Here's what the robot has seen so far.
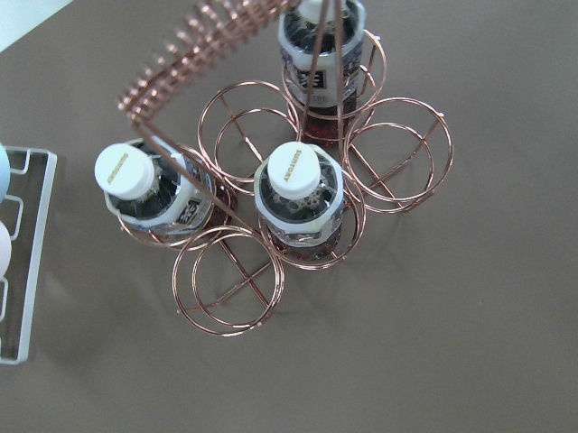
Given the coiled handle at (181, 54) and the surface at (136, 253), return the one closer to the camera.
The coiled handle at (181, 54).

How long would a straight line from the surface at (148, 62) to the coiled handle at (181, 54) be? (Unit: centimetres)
35.3 cm.

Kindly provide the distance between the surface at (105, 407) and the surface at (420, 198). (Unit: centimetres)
39.1 cm.

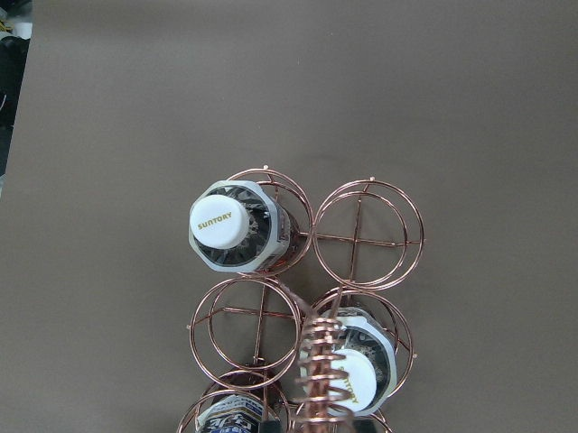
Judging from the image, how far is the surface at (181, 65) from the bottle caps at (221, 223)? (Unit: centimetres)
30.3 cm.

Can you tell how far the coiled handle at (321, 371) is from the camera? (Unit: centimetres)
22.5 cm.

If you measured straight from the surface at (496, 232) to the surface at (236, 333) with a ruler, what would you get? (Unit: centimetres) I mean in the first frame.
28.5 cm.

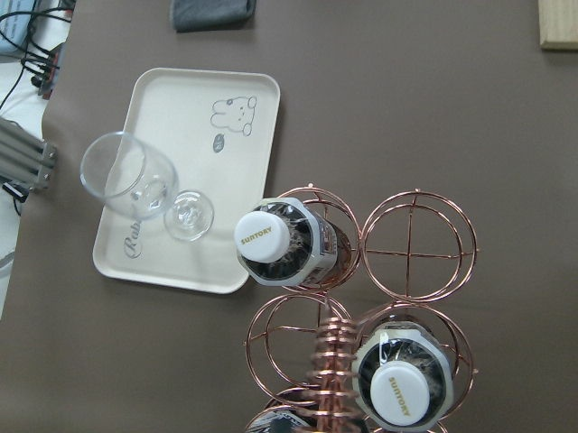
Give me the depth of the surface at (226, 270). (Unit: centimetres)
54.9 cm.

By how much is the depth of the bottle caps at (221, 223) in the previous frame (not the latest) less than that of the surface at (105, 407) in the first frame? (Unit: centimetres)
19.6 cm.

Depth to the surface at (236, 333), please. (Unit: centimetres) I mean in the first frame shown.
42.8 cm.

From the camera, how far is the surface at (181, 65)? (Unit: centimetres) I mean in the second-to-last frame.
46.9 cm.

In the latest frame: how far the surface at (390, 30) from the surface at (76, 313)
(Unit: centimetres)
58.6 cm.

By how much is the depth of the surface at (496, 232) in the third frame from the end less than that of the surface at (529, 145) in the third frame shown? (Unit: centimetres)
10.5 cm.

